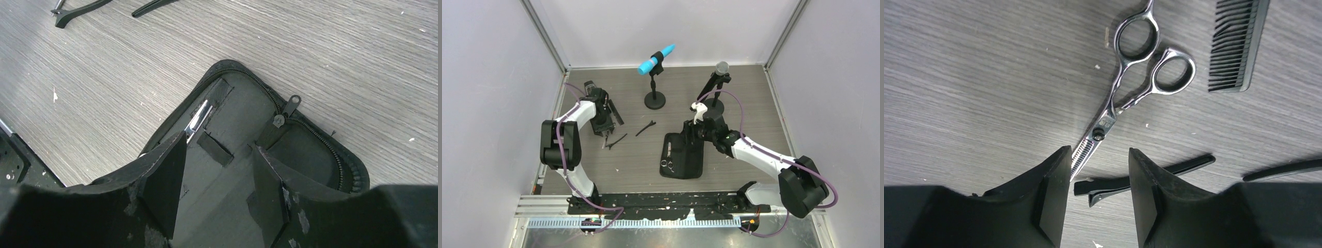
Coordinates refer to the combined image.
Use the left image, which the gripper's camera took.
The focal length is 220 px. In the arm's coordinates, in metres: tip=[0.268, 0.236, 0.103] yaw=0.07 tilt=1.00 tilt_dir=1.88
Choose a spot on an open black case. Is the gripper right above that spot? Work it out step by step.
Open black case: pixel (310, 150)
Going straight down, the gripper lands at: (247, 146)
Error right in the image: about 0.060 m
Error up in the image: about -0.002 m
Image right, in the arm's axes = (cos(yaw), sin(yaw)) = (cos(0.07), sin(0.07)) = (0.998, 0.070)
Image up, in the arm's axes = (-sin(yaw), cos(yaw)) = (-0.070, 0.998)
Move = error right * image right + error up * image up = 0.060 * (0.998, 0.070) + (-0.002) * (-0.070, 0.998) = (0.060, 0.002) m
Target = tip + move = (0.268, 0.236) + (0.060, 0.002) = (0.328, 0.238) m
Length of the move = sqrt(0.060^2 + 0.002^2) = 0.060 m
Lined up (within 0.02 m)? 0.060 >= 0.02, so no
